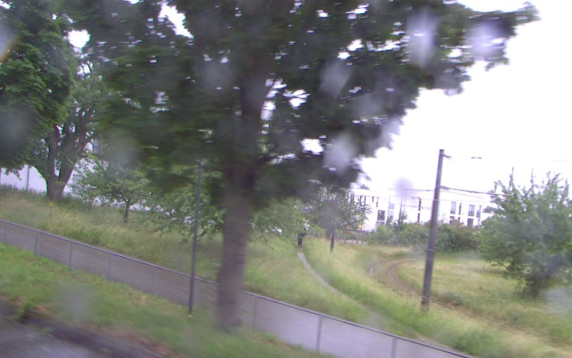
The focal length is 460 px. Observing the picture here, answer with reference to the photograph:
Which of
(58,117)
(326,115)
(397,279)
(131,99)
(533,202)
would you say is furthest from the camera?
(397,279)

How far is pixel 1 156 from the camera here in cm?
1290

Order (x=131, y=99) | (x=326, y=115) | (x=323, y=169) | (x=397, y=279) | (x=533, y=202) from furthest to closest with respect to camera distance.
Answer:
(x=397, y=279)
(x=533, y=202)
(x=323, y=169)
(x=131, y=99)
(x=326, y=115)

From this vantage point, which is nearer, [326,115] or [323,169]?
[326,115]

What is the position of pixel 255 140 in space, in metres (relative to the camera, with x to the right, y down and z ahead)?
(-0.38, -0.47, 6.22)

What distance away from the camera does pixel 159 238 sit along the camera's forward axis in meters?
24.2

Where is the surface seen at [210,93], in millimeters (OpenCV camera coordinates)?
(-765, -843, 5128)

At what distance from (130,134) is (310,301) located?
473 inches

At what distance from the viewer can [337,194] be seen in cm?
663

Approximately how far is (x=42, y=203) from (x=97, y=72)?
89.9 ft

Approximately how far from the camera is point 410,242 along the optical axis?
5491 centimetres

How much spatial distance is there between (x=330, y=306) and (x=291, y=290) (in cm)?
198

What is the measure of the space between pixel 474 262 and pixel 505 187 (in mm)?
32440

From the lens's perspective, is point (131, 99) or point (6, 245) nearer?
point (131, 99)

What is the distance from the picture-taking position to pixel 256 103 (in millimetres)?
6027

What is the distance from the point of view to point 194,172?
697 cm

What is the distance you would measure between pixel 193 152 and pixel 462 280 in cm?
3116

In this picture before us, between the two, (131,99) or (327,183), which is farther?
(327,183)

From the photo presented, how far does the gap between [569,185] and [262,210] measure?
836 inches

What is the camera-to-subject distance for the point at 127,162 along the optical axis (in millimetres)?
6750

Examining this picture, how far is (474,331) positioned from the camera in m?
14.3

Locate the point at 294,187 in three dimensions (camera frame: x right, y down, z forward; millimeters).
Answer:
(123, 117, 6078)

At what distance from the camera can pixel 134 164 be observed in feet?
22.1
